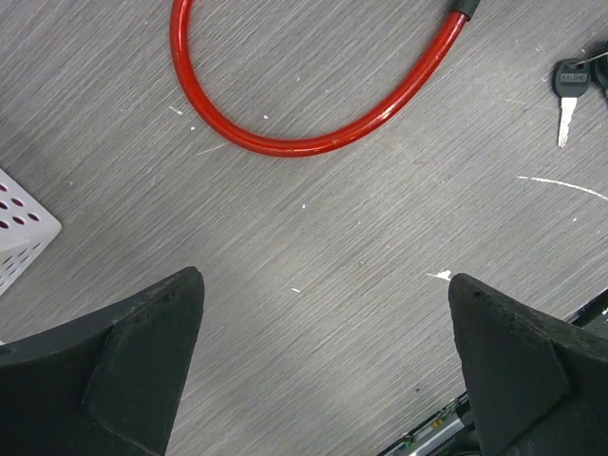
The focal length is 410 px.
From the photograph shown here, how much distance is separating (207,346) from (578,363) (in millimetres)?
321

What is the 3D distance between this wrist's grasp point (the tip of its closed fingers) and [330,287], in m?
0.190

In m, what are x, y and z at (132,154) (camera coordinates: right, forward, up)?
(-0.130, 0.322, 0.056)

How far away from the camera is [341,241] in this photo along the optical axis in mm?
328

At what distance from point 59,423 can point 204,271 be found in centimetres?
26.8

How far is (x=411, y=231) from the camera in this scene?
32.4 cm

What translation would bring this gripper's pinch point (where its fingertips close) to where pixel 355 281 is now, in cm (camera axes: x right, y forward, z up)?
(3.6, 18.5, -2.5)

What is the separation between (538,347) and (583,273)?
304 mm

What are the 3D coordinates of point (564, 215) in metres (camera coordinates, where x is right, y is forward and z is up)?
(0.210, 0.315, 0.010)

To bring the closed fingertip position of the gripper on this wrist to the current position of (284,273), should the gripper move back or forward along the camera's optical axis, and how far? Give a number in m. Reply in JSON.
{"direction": "forward", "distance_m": 0.187}

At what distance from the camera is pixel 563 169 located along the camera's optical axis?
0.308 m

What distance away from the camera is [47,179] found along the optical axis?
32.8 centimetres

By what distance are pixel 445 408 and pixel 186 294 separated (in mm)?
309

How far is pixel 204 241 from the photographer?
0.333 m

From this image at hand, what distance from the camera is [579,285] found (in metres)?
0.326

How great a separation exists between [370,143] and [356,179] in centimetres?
2.8

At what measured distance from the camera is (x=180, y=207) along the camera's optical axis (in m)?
0.329

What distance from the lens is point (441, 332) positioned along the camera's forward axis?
34.0 cm

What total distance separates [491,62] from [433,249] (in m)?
0.147

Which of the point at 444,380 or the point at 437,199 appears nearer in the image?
the point at 437,199

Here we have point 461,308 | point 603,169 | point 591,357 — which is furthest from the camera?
point 603,169

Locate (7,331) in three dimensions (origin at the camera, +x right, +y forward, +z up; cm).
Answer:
(-24.8, 35.7, -8.6)

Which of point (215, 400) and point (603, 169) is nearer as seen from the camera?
point (603, 169)

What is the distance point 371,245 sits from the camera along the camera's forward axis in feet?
1.075

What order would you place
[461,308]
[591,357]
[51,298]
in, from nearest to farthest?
[591,357] < [461,308] < [51,298]

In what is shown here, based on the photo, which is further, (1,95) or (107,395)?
(1,95)

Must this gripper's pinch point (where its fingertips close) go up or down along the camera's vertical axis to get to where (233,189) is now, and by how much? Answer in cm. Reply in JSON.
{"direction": "up", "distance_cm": 4.9}
